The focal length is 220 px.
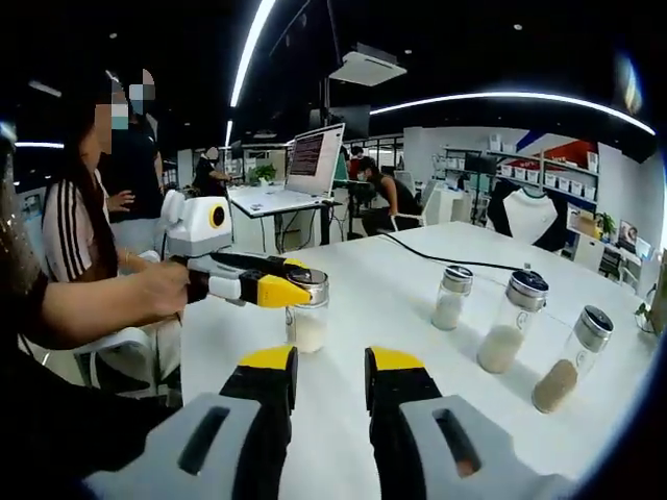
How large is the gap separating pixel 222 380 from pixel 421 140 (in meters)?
6.455

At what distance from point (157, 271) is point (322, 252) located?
0.428 m

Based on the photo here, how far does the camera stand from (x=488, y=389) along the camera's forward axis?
0.168 metres

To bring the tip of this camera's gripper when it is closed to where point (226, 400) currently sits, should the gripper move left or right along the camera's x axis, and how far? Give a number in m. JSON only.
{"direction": "left", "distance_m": 0.045}

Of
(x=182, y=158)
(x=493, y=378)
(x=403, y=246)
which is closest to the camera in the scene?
(x=493, y=378)

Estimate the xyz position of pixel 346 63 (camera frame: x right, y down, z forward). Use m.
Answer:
(0.219, -2.489, 2.138)

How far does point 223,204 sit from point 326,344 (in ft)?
0.716

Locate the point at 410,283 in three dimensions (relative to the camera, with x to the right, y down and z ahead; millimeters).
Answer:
(163, 70, 423)

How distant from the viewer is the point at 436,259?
0.525 metres

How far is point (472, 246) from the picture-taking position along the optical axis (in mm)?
646

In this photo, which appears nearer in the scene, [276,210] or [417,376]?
[417,376]

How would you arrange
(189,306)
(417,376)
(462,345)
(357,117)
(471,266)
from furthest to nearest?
(357,117) → (471,266) → (189,306) → (462,345) → (417,376)

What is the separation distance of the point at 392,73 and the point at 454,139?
307.7 cm

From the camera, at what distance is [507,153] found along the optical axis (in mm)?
3307

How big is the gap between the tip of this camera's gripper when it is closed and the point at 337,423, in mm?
116

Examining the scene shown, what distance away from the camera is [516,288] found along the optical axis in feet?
0.557

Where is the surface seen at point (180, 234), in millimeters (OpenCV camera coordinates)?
(-160, -15, 196)

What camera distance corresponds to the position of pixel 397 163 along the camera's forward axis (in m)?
5.657

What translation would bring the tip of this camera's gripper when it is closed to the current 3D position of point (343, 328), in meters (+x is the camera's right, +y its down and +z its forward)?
(0.008, 0.059, 0.174)

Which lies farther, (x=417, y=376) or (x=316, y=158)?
(x=316, y=158)

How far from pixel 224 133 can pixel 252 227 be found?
14.606ft

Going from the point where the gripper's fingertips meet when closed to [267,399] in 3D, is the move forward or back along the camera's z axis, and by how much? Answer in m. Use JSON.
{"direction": "back", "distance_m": 0.066}

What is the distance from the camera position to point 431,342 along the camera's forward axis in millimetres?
264

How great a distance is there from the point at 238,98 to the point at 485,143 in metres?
5.542

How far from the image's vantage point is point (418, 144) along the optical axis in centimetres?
528.0

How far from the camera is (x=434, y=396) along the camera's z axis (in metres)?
0.057
